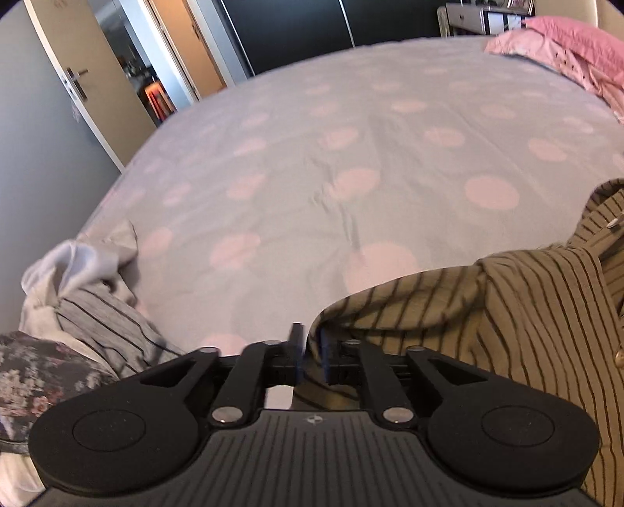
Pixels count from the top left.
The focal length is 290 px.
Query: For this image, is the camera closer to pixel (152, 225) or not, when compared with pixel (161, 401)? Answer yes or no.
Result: No
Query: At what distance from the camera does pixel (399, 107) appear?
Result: 18.4 inches
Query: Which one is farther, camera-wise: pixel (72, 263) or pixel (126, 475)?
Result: Pixel (72, 263)
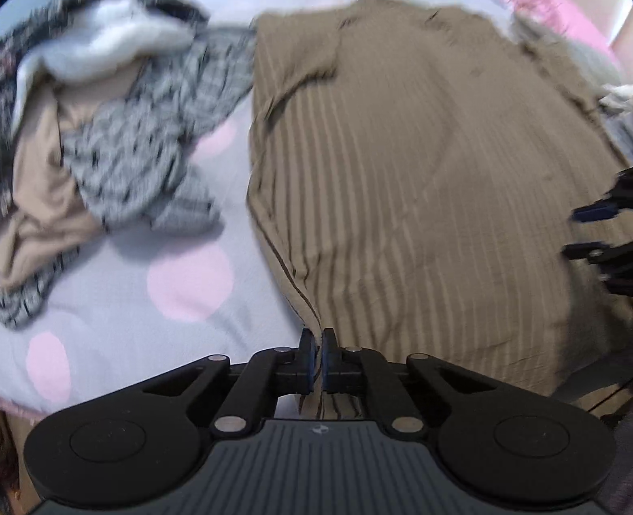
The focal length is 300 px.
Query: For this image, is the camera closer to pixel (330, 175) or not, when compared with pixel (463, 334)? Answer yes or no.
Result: No
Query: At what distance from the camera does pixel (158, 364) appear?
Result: 7.5 inches
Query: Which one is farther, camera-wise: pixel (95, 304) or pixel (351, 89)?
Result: Pixel (351, 89)
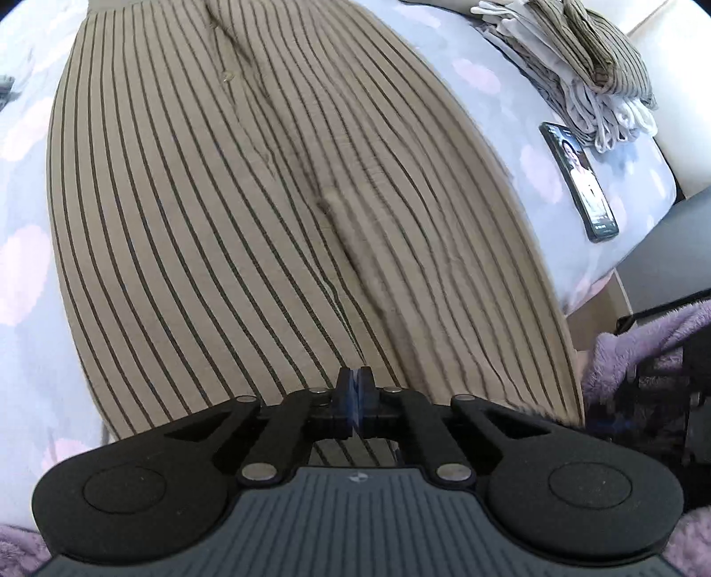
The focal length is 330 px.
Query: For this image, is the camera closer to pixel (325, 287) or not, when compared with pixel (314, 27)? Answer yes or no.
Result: Yes
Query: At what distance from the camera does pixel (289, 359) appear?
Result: 6.8 inches
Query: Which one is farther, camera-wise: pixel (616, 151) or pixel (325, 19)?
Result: Pixel (616, 151)
